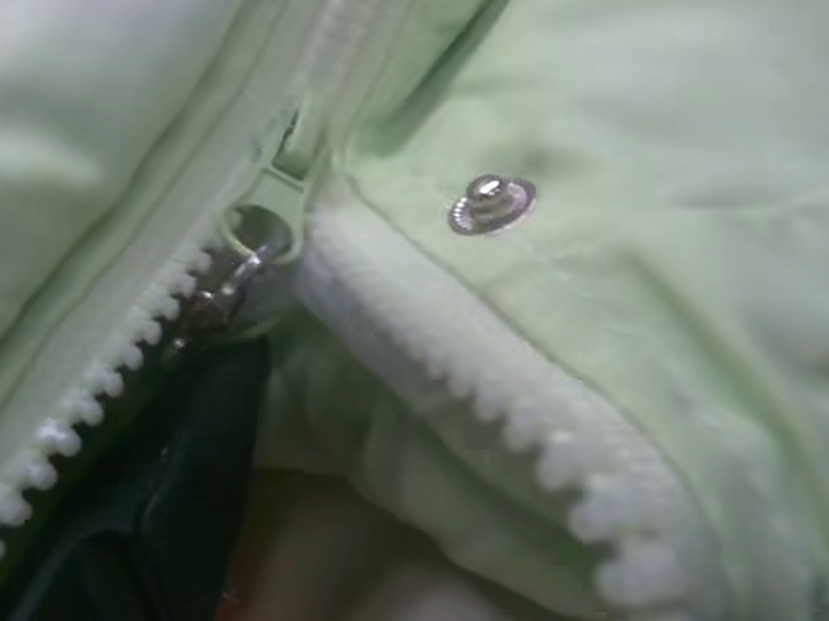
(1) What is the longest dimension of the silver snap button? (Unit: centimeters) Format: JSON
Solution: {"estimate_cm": 1.2}
